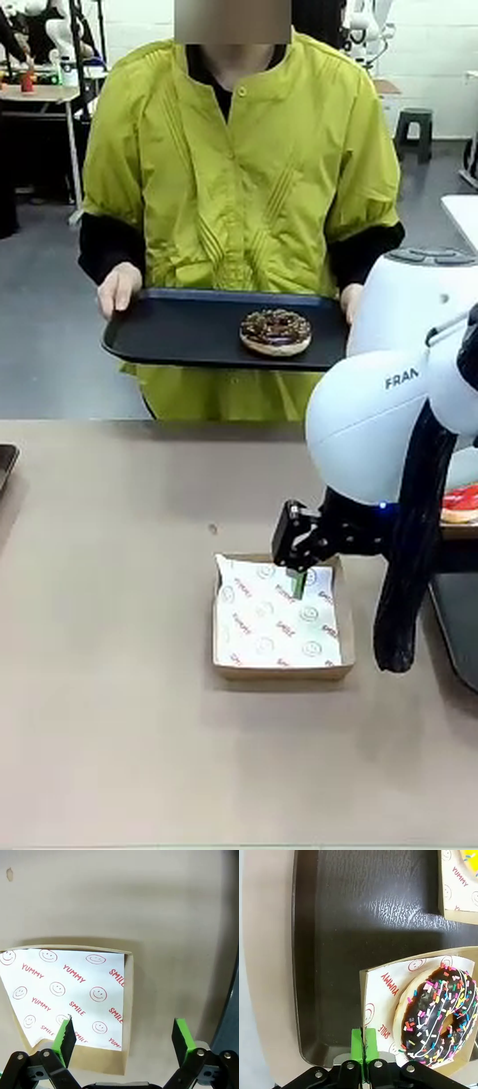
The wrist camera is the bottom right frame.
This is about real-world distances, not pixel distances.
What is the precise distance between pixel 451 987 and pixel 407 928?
9.1 cm

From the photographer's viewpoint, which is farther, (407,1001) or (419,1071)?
(407,1001)

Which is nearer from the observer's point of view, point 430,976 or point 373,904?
point 430,976

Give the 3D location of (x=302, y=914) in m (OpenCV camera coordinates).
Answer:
(-0.056, -0.056, 0.198)

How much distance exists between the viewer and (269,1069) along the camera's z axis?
280 millimetres

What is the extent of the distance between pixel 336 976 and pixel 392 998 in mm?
98

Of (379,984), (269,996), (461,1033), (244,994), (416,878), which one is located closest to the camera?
(379,984)

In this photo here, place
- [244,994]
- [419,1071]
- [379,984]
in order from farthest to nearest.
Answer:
[244,994] > [379,984] > [419,1071]

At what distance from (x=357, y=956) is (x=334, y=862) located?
0.105 meters

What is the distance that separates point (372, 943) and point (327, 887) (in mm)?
77

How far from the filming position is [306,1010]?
23.4 cm

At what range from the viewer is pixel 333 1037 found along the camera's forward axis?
10.28 inches

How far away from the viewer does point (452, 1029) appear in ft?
0.563

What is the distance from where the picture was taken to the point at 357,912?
0.211 m

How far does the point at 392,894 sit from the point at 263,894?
0.463 feet

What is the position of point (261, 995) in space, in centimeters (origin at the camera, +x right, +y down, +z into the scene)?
(-12.3, 3.2, 24.2)

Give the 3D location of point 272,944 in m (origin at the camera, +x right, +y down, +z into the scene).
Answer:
(-0.098, -0.030, 0.222)

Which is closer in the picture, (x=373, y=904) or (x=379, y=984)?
(x=379, y=984)

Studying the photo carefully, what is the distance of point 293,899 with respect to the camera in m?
0.180

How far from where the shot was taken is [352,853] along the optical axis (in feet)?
0.625

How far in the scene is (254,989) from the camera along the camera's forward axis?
0.239 metres

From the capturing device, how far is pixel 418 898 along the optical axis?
0.679 feet

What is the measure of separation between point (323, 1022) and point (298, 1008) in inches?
1.87
